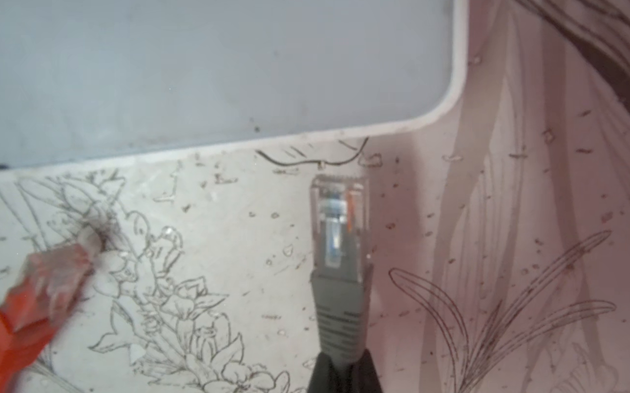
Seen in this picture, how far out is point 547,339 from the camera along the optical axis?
11.7 centimetres

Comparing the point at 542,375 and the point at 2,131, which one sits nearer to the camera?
the point at 2,131

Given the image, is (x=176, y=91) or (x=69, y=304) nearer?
(x=176, y=91)

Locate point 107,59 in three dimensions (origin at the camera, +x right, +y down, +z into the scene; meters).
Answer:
(-0.044, -0.028, 0.074)

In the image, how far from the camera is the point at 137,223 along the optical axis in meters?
0.097

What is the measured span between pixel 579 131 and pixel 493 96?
0.029 m

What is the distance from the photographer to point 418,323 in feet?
0.369

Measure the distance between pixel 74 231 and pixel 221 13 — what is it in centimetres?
7.1

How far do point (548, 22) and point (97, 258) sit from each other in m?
0.137

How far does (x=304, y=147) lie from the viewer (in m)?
0.089

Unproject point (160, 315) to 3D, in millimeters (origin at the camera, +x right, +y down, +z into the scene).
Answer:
(-48, 35, 109)

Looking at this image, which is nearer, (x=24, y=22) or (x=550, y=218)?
(x=24, y=22)

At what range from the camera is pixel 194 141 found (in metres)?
0.082

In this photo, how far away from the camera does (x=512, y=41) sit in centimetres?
8.0

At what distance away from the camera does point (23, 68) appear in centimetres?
7.4

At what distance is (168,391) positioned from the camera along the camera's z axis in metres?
0.121

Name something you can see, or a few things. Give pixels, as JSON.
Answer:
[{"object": "grey boot", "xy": [339, 312]}, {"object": "loose orange cable", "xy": [27, 303]}, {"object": "clear plug", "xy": [337, 211]}]

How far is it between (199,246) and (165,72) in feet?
0.153
